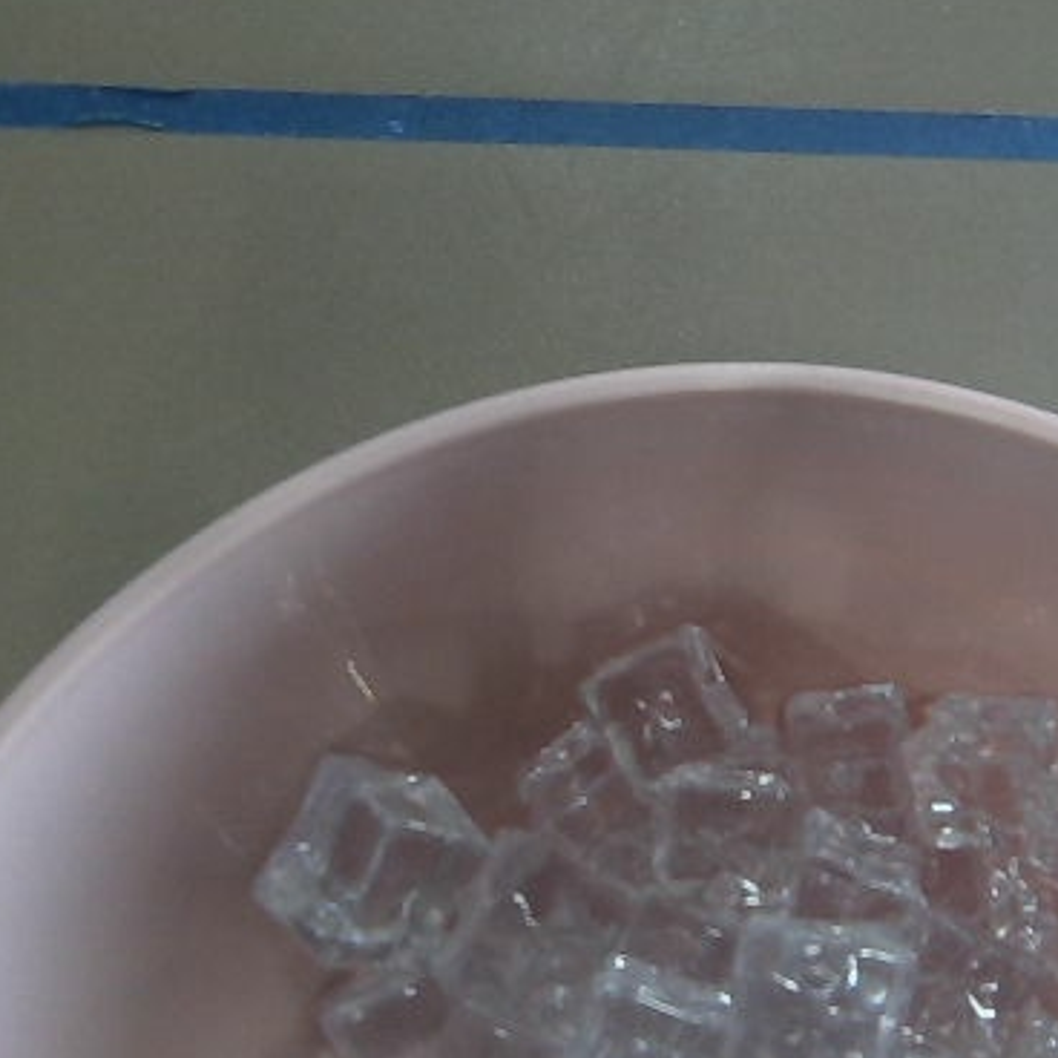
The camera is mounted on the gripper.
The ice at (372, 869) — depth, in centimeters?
19.5 centimeters
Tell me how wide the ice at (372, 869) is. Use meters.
0.027 meters
